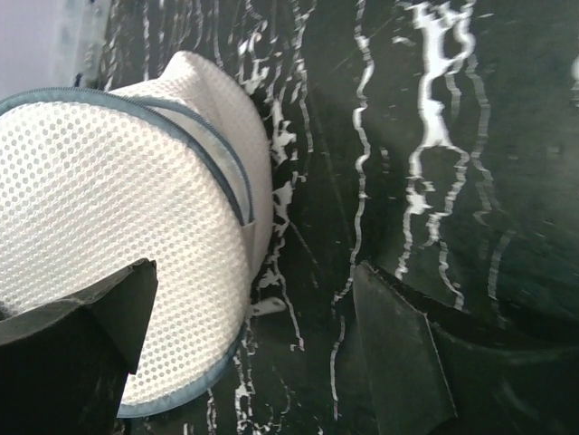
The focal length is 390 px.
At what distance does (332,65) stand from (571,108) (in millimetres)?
112

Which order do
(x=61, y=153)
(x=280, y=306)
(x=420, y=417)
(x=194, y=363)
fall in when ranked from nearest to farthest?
(x=420, y=417), (x=61, y=153), (x=194, y=363), (x=280, y=306)

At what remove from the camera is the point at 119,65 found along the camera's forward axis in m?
0.458

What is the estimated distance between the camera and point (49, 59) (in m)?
0.685

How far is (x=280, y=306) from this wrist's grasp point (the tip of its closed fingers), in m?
0.094

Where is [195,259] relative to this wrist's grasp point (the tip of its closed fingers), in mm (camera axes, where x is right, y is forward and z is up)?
(-28, 25, 0)

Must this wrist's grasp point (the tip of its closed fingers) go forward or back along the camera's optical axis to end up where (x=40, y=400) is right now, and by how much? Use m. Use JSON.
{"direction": "back", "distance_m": 0.078}

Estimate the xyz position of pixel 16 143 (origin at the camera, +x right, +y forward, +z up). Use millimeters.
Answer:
(-117, 162, 32)

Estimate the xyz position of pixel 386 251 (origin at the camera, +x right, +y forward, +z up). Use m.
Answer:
(0.044, 0.181, -0.016)

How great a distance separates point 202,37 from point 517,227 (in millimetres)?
271

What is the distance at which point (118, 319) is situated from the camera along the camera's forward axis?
0.108 meters

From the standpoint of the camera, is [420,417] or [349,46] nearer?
[420,417]

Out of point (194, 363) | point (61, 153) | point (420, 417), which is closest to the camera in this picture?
point (420, 417)

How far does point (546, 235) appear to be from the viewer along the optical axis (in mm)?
135

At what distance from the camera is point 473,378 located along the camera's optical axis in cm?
6.3

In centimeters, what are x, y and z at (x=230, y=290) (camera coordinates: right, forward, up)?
(-2.7, 17.9, -3.3)

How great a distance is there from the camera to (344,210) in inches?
7.87

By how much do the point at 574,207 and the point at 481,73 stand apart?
0.193 ft

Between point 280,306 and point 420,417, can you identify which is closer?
point 420,417

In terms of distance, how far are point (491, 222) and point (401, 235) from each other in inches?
1.51

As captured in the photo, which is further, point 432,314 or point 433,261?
point 433,261

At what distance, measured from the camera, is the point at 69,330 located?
8.2 centimetres

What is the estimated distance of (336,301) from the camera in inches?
7.99

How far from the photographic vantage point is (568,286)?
130 mm

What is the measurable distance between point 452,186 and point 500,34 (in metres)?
0.057

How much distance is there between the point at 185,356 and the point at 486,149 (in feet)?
0.518

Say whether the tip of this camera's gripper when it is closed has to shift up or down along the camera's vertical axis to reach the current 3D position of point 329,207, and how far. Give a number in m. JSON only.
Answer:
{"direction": "up", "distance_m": 0.025}
